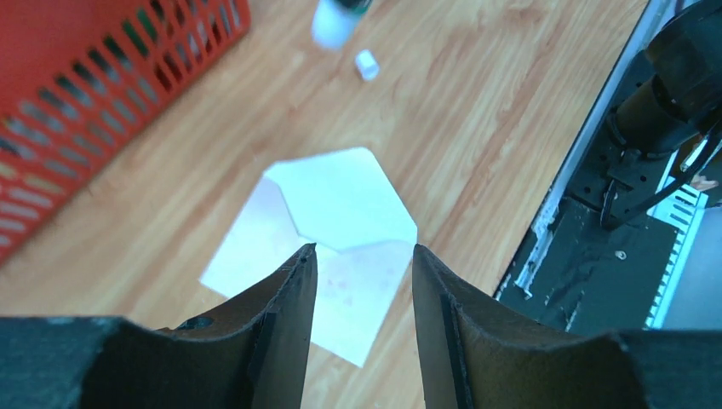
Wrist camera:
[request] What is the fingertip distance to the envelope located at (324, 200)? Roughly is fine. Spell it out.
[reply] Twenty centimetres
